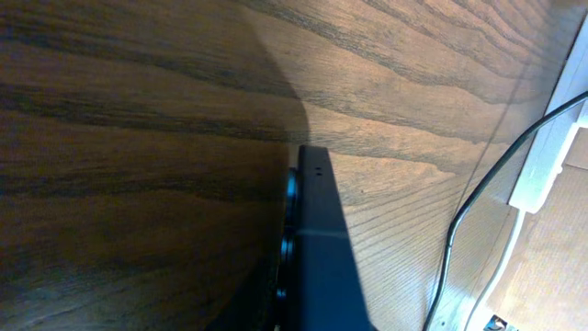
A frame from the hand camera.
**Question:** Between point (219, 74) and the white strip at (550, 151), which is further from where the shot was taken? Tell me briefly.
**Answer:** The white strip at (550, 151) is the more distant one.

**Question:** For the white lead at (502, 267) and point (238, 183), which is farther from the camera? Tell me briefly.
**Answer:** The white lead at (502, 267) is the more distant one.

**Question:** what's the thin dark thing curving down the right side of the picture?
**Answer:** a black cable

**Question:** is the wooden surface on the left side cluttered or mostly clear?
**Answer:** it's mostly clear, with just bare wood showing there.

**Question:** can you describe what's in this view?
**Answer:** it's a close look at a brown wood-grain surface, with a dark gripper-like part sticking up from the bottom middle and casting a shadow. over on the right there's a long white strip and a couple of cables, one dark and one pale.

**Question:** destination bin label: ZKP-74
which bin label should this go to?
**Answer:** ZKP-74

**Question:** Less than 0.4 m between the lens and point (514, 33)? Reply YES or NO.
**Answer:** YES

